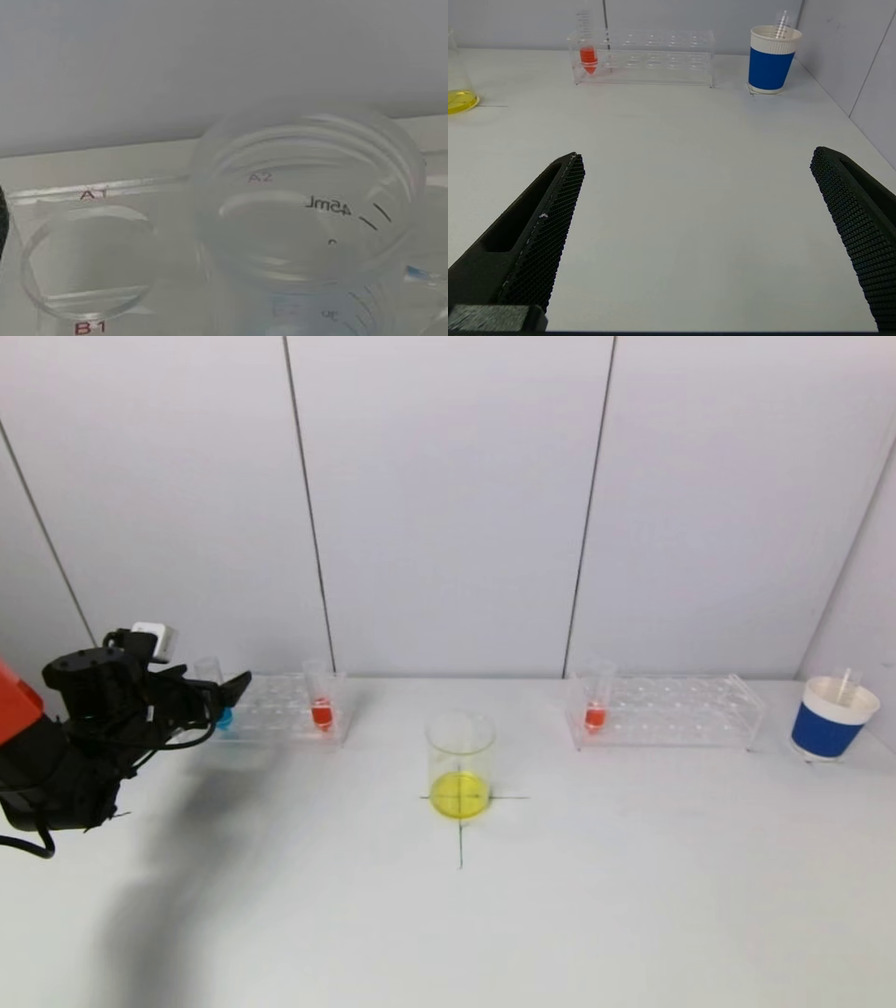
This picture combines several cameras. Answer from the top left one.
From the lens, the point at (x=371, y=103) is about twenty-nine centimetres away.
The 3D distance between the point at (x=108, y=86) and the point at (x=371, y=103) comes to ten centimetres.
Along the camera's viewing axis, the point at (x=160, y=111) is twenty-eight centimetres out.
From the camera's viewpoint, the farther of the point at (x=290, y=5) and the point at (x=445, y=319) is the point at (x=290, y=5).
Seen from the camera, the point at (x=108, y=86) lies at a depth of twenty-seven centimetres.
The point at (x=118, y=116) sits twenty-eight centimetres from the camera.
